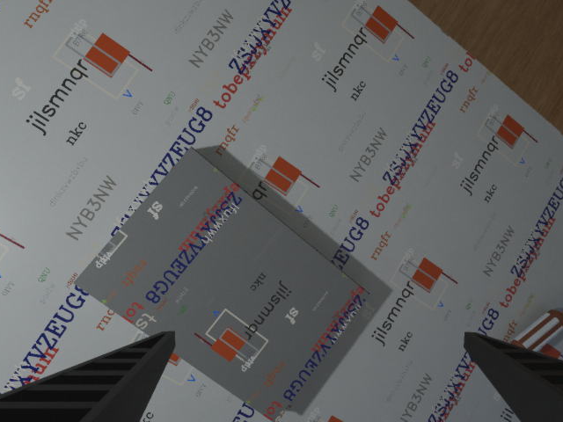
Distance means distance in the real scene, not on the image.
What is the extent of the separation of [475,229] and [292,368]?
216 mm

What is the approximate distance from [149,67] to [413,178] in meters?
0.245

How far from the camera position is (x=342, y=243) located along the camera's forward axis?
355mm

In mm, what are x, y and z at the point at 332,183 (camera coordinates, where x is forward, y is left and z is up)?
(353, -45, 24)

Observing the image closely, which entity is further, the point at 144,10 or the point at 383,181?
the point at 383,181

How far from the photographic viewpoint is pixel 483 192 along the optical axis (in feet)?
1.257

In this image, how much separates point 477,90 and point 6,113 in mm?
399

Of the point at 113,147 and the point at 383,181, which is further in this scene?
the point at 383,181

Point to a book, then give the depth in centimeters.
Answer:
[225,285], 31.6 centimeters

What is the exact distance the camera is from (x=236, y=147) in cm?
33.6

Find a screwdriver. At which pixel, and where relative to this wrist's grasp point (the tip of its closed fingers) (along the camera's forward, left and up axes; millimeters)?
[548, 325], offset (261, -246, -73)

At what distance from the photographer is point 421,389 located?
1.224 ft

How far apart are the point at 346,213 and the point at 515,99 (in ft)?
0.686

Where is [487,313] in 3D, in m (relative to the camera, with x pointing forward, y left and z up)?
(0.386, -0.202, -0.100)

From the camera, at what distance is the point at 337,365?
35.6cm

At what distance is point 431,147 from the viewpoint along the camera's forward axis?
0.371 m

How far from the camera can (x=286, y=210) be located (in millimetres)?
345

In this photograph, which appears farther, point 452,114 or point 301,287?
point 452,114

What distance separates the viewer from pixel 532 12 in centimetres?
116.0
